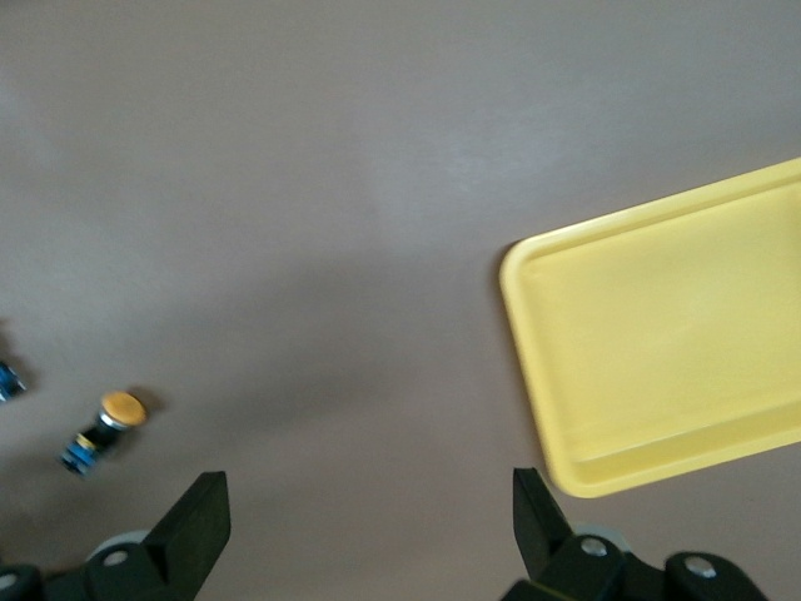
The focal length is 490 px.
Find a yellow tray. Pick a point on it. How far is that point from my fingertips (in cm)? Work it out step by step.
Where the fingertips would meet: pixel (371, 478), depth ≈ 16.4 cm
Yellow tray: pixel (663, 351), depth ≈ 47.8 cm
Forward = object depth - fingertip depth = 47.8 - 16.4 = 31.4 cm
Right of the fingertips ≈ 26.9 cm
Down from the fingertips ≈ -1.1 cm
Distance = √(forward² + right² + down²) = √(31.4² + 26.9² + (-1.1)²) = 41.4 cm
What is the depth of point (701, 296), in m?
0.469
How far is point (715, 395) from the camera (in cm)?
48.6
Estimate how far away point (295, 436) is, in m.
0.487
